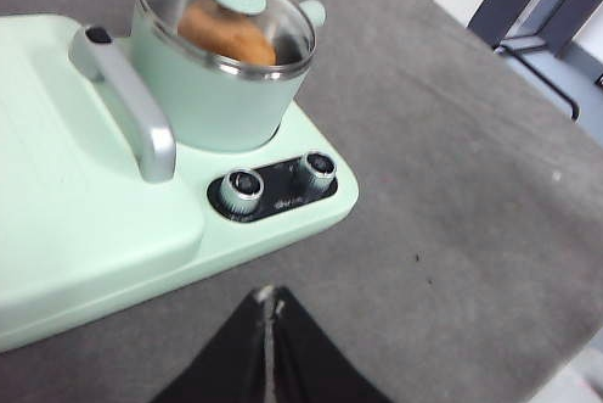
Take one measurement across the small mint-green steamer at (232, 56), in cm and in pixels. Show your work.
True size ≈ 14.4 cm
Opposite edges: (133, 25), (303, 78)
Size in the image = sqrt((303 - 133)^2 + (78 - 25)^2) = 178 px
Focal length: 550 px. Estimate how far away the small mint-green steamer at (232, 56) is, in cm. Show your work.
Distance from the camera = focal length * true size / size in the image = 550 * 14.4 / 178 = 44.5 cm
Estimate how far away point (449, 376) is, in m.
0.473
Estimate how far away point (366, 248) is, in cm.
54.2
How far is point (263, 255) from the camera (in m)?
0.458
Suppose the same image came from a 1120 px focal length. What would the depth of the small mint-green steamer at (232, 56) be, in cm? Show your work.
Distance from the camera = focal length * true size / size in the image = 1120 * 14.4 / 178 = 90.6 cm
